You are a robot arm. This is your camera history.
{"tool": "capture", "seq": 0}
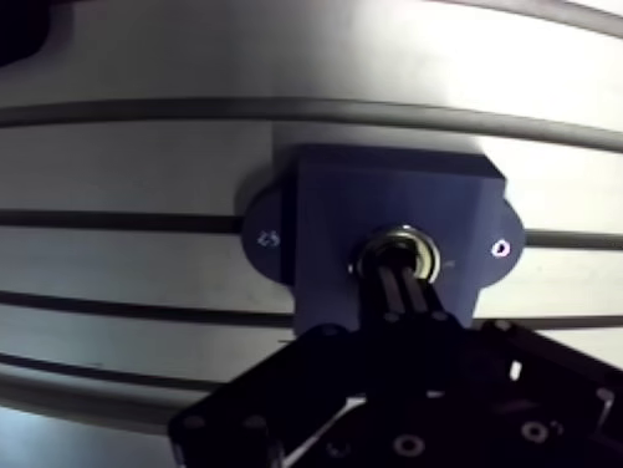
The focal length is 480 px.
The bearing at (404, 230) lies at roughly 16.8 centimetres from the camera.
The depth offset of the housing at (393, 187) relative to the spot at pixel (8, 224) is -3.7 centimetres.
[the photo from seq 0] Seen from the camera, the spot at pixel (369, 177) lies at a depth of 16.1 centimetres.
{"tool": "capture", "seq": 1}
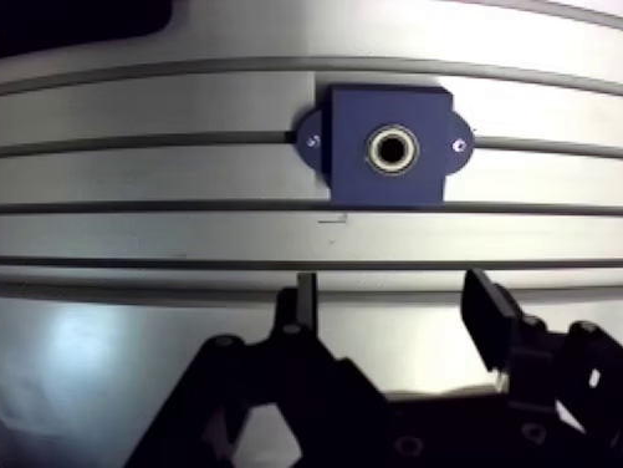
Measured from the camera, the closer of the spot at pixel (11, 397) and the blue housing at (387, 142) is the blue housing at (387, 142).
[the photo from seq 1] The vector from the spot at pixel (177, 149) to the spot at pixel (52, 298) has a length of 17.9 centimetres.
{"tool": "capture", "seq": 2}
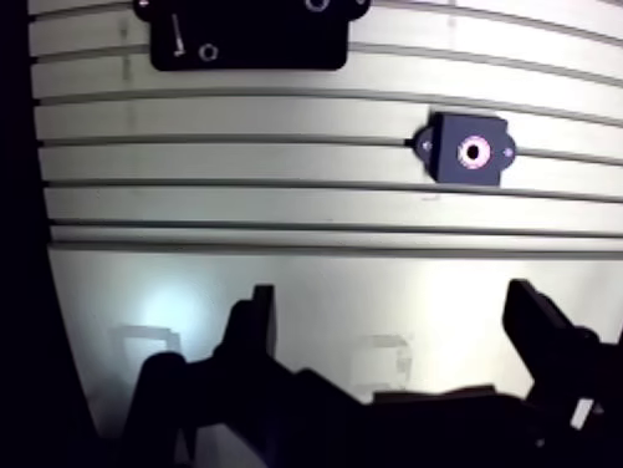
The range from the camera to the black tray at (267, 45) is 45.0 centimetres.
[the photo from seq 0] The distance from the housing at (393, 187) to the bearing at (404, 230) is 1.7 centimetres.
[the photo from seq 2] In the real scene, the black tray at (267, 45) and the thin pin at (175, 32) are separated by 9.5 centimetres, point to point.
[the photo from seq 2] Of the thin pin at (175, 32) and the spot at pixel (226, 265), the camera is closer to the thin pin at (175, 32).
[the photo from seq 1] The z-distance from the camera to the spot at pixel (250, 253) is 35.6 centimetres.
